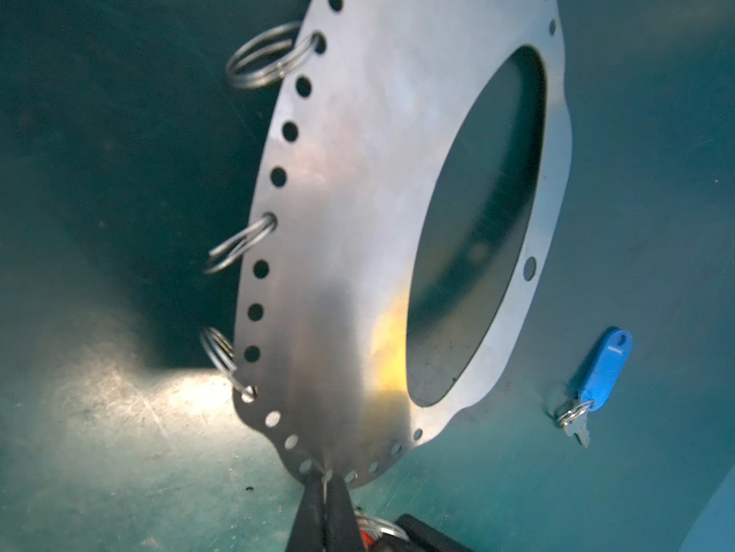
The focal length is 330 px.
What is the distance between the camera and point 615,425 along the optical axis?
25.0 centimetres

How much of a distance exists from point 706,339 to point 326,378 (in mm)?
303

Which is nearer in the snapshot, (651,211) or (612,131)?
(612,131)

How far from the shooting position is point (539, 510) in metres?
0.241

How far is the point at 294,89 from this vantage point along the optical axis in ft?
0.276

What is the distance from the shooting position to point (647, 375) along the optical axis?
0.246 meters

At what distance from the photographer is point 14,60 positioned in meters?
0.063

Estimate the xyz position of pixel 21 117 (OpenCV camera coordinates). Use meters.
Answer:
(-0.076, -0.033, 0.065)

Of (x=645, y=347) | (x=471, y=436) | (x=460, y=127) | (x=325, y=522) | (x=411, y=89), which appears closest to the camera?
(x=325, y=522)

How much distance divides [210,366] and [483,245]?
11.3cm

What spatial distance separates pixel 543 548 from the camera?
26.9 cm

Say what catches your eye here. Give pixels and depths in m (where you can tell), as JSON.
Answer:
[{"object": "keyring", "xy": [254, 235]}, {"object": "mat", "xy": [14, 388], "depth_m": 0.074}]

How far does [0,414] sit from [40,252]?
46 millimetres

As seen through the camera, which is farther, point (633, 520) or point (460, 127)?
point (633, 520)

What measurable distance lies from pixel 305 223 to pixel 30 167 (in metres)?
0.065

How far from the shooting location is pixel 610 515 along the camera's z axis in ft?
1.017

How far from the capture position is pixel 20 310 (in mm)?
71

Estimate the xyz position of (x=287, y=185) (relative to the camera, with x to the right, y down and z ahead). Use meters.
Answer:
(-0.022, -0.022, 0.088)
